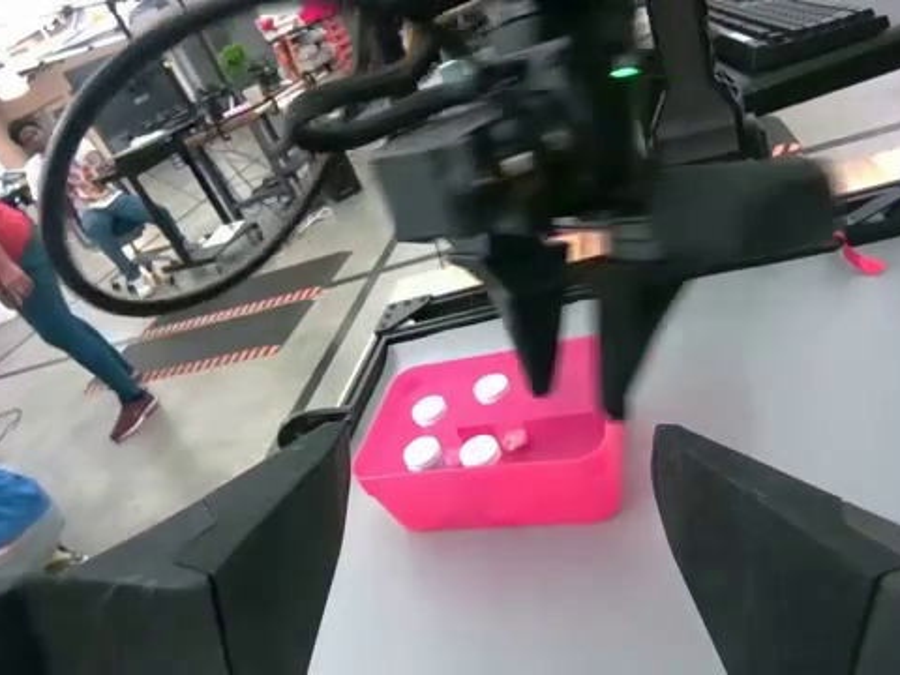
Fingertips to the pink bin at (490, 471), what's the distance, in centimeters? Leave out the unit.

28.7

